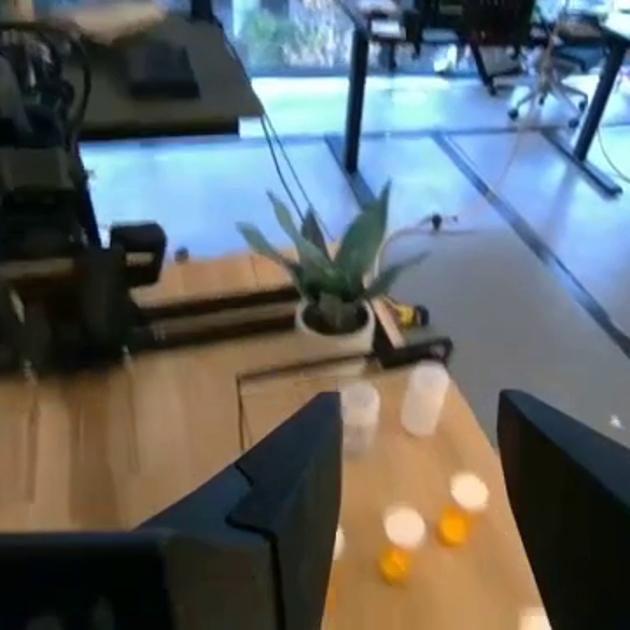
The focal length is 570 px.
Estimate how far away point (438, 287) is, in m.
2.23
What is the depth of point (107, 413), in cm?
63.8
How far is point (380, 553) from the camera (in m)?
0.41
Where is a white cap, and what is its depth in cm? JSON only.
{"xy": [405, 525], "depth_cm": 36.1}
